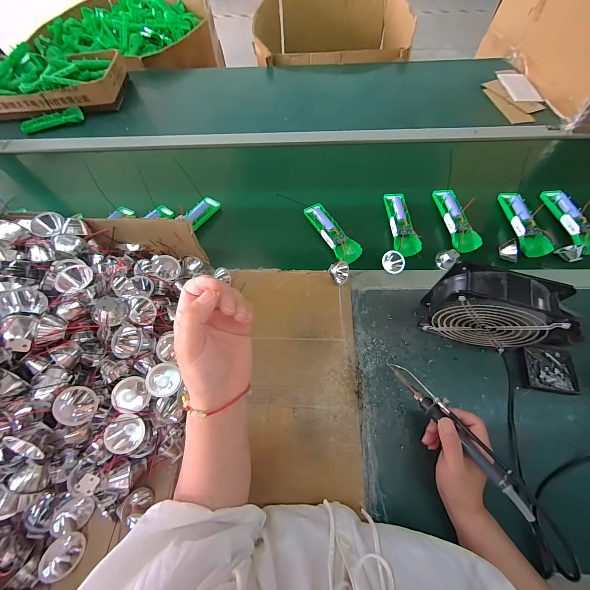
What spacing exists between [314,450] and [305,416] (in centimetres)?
4.7

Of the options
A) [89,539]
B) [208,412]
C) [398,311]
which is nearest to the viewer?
[208,412]

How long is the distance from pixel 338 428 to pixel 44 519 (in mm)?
372

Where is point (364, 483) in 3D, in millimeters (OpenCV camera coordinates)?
(94, 253, 359)

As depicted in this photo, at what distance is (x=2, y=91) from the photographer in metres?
0.704

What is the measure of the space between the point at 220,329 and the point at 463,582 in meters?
0.304

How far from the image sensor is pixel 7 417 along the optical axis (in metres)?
0.287

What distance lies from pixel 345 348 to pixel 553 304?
27.5 centimetres

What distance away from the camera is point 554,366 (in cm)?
40.6

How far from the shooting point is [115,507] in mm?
318

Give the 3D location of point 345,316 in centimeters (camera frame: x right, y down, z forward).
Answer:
(9.0, 3.8, 47.2)

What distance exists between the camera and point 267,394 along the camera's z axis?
1.351ft

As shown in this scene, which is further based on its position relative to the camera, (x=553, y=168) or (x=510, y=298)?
(x=553, y=168)

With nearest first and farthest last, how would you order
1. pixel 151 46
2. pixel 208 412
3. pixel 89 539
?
1. pixel 208 412
2. pixel 89 539
3. pixel 151 46

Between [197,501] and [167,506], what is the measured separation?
28mm

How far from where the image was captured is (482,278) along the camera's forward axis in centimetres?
35.2

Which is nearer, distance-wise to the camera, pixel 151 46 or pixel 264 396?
pixel 264 396

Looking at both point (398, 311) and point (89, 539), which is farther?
point (398, 311)

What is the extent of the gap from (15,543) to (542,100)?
1234 millimetres

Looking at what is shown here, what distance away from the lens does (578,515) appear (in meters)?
0.330

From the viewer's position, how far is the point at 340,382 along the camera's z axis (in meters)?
0.422

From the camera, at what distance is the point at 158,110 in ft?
3.056

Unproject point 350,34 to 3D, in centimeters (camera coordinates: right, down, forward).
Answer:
(22.9, -106.9, 109.7)
